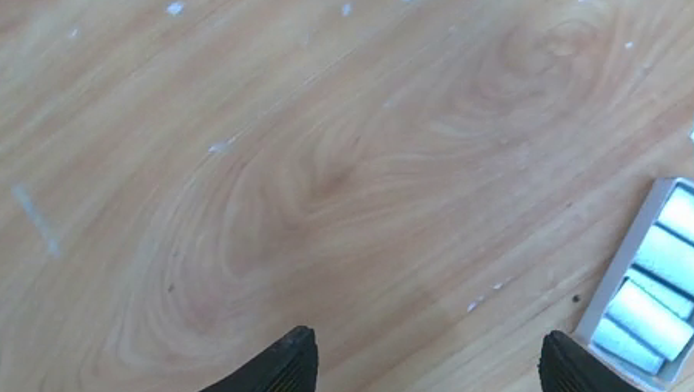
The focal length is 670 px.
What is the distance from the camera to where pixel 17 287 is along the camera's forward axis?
0.649ft

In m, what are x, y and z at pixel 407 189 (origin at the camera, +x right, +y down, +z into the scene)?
(0.018, -0.002, 0.196)

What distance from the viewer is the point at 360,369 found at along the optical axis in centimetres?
19.5

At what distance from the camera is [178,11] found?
0.20 m

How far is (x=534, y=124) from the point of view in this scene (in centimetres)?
19.6

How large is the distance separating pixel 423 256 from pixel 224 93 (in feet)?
0.24

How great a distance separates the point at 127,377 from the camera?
7.74 inches

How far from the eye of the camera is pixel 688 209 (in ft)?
0.60

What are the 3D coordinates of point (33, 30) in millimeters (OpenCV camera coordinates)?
(-85, -45, 199)

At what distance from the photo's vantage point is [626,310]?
18.1 centimetres

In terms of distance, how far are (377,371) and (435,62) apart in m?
0.09

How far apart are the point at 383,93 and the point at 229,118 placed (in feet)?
0.15

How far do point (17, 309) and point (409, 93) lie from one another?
0.417 ft

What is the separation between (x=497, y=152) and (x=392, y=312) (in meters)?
0.06

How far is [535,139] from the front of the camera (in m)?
0.20

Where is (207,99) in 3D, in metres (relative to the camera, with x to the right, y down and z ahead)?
(-0.038, -0.027, 0.198)

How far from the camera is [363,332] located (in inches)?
7.70

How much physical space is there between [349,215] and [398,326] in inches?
1.41
